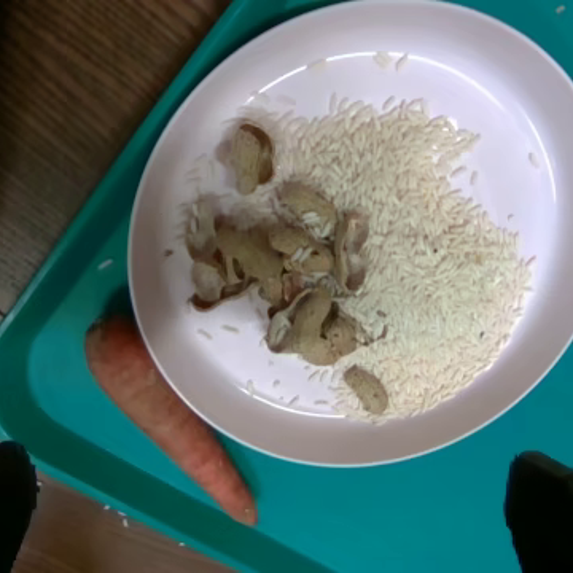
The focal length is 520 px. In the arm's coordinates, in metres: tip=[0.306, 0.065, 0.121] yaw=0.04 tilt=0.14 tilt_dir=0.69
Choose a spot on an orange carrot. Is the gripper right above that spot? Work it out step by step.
Orange carrot: at (120, 363)
Spot straight below the gripper: (240, 273)
Error right in the picture ~ -0.046 m
Error up in the picture ~ -0.032 m
Picture right, in the arm's axes = (cos(yaw), sin(yaw)) = (cos(0.04), sin(0.04)) = (0.999, 0.040)
Picture up, in the arm's axes = (-sin(yaw), cos(yaw)) = (-0.040, 0.999)
Move = error right * picture right + error up * picture up = -0.046 * (0.999, 0.040) + (-0.032) * (-0.040, 0.999) = (-0.045, -0.034) m
Target = tip + move = (0.306, 0.065) + (-0.045, -0.034) = (0.261, 0.031) m
Distance to move = sqrt((-0.045)**2 + (-0.034)**2) = 0.056 m
Lined up (within 0.02 m)? 0.056 >= 0.02, so no
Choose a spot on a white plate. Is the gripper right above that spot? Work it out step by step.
White plate: at (491, 81)
Spot straight below the gripper: (240, 273)
Error right in the picture ~ 0.093 m
Error up in the picture ~ 0.068 m
Picture right, in the arm's axes = (cos(yaw), sin(yaw)) = (cos(0.04), sin(0.04)) = (0.999, 0.040)
Picture up, in the arm's axes = (-sin(yaw), cos(yaw)) = (-0.040, 0.999)
Move = error right * picture right + error up * picture up = 0.093 * (0.999, 0.040) + 0.068 * (-0.040, 0.999) = (0.090, 0.072) m
Target = tip + move = (0.306, 0.065) + (0.090, 0.072) = (0.396, 0.137) m
Distance to move = sqrt(0.090**2 + 0.072**2) = 0.115 m
Lined up (within 0.02 m)? 0.115 >= 0.02, so no
